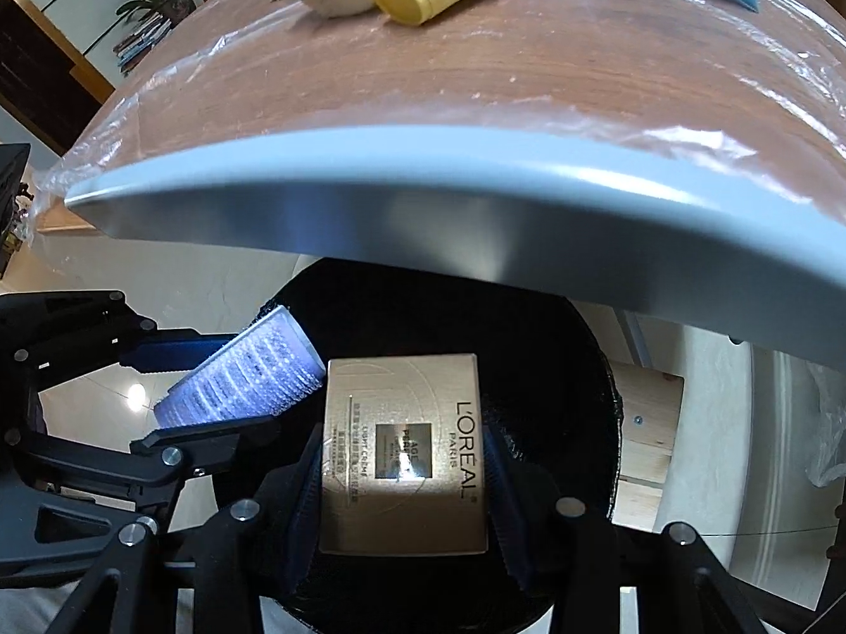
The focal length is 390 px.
Operator: The box at (x=401, y=452) is fixed in place; which horizontal direction should the wooden board at (x=650, y=395) be shifted to reach it?
Robot: left
Operator: If the box at (x=401, y=452) is the reference, is the wooden board at (x=650, y=395) farther from the camera or closer?
Robot: farther
Operator: The box at (x=401, y=452) wider than 30 millimetres?
Robot: yes
